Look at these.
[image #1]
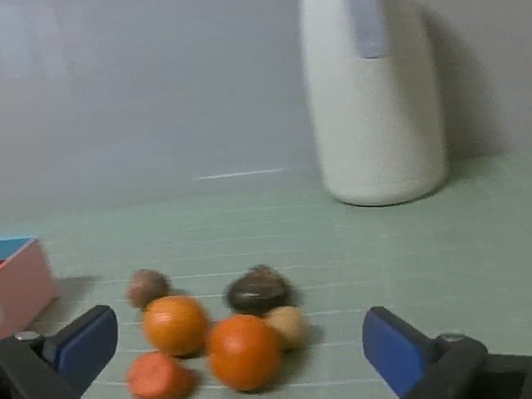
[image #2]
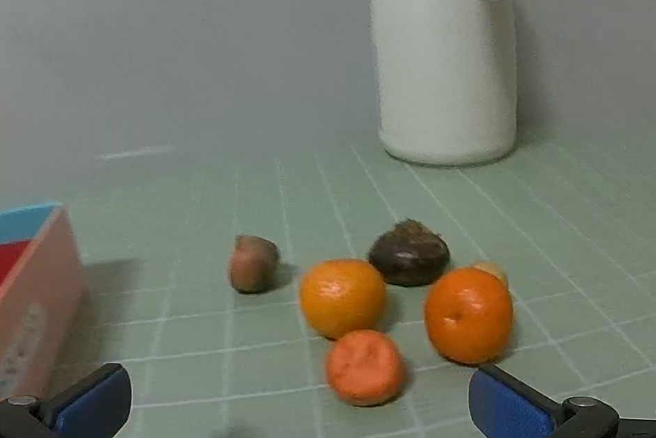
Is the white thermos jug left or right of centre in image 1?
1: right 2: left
1
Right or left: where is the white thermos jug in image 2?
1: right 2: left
1
